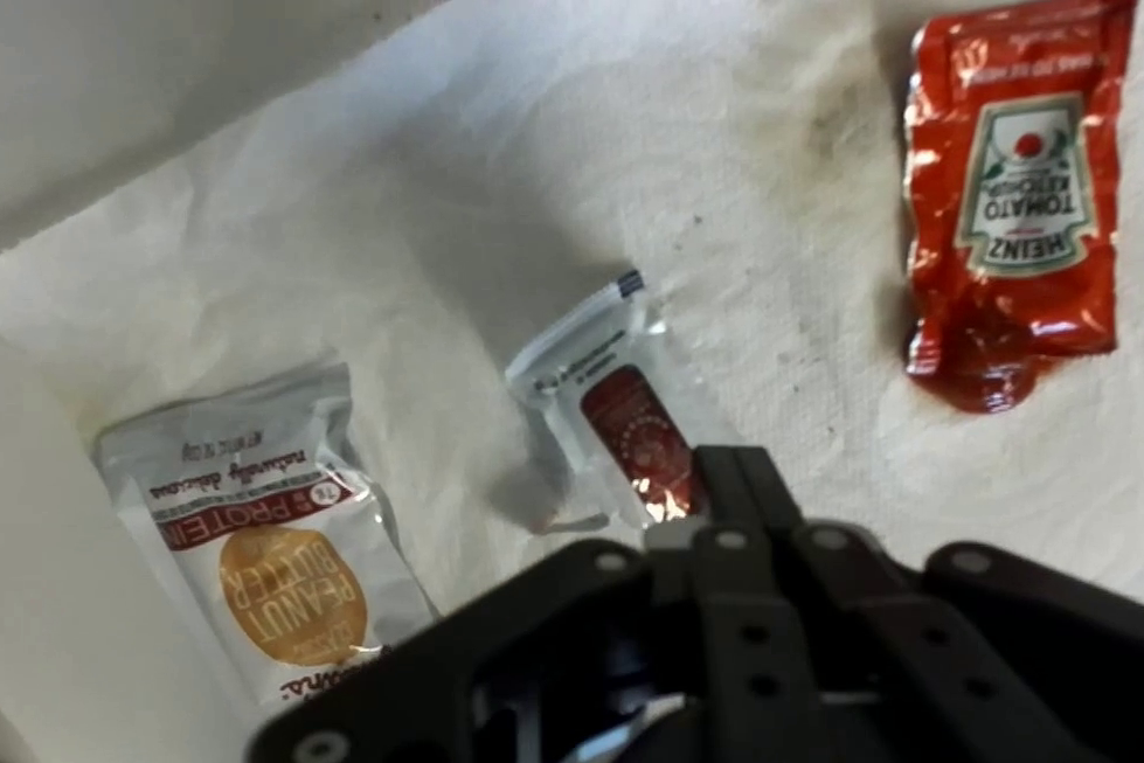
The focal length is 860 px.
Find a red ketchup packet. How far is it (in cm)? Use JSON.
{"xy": [1027, 200], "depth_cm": 17.0}
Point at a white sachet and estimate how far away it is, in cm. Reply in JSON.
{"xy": [625, 409], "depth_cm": 18.5}
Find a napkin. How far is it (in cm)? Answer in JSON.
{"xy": [810, 349], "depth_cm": 18.8}
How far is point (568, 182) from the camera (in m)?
0.179
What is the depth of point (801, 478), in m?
0.199
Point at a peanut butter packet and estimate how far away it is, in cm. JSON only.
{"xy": [284, 538], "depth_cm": 20.8}
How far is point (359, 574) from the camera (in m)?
0.215
